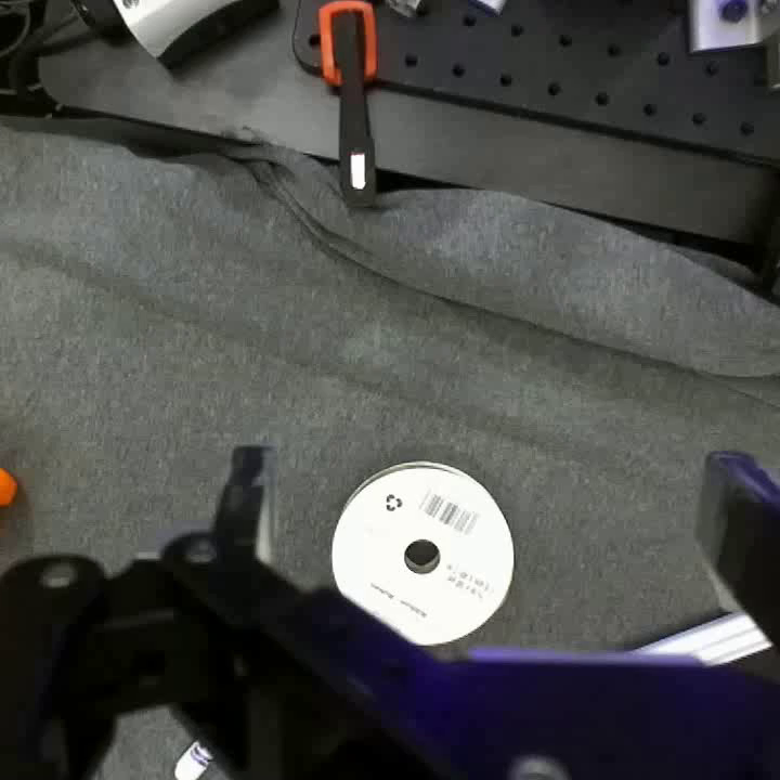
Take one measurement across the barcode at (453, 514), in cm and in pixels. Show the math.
Real size ≈ 3.1 cm
Edge pixels: (423, 500), (474, 525)
Apparent size = sqrt((474 - 423)^2 + (525 - 500)^2) = 57 px
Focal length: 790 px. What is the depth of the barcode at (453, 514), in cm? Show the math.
Distance from the camera = focal length * real size / apparent size = 790 * 3.1 / 57 = 43.0 cm
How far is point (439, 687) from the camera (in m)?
0.082
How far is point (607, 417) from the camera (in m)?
0.453
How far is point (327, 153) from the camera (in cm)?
45.4
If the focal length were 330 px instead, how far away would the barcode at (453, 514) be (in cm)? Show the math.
Distance from the camera = focal length * real size / apparent size = 330 * 3.1 / 57 = 17.9 cm
